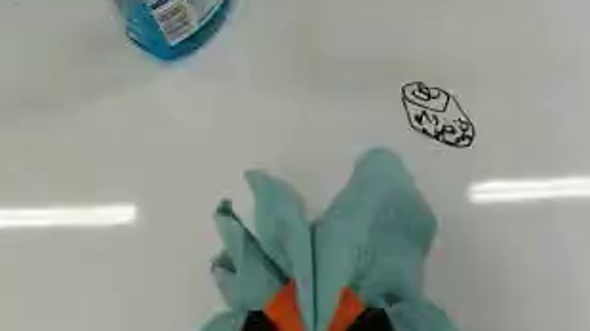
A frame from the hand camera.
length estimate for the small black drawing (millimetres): 70
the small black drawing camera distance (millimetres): 392
